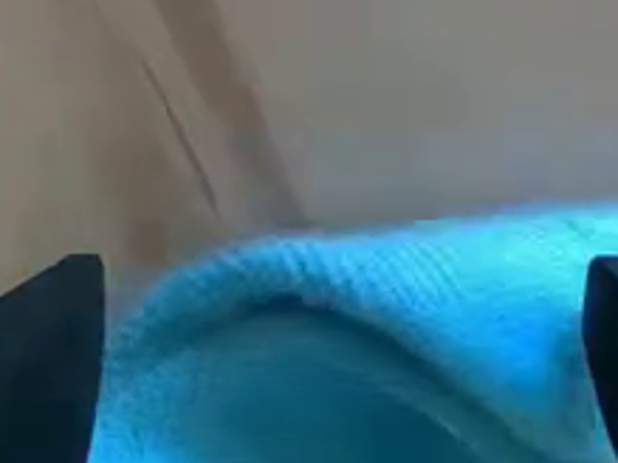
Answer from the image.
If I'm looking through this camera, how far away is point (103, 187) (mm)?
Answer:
It's 141 millimetres away.
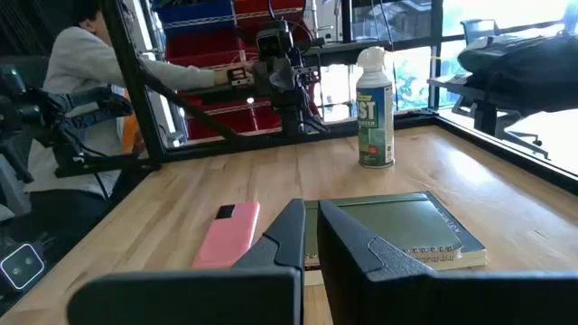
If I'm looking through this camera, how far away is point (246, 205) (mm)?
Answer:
It's 445 millimetres away.
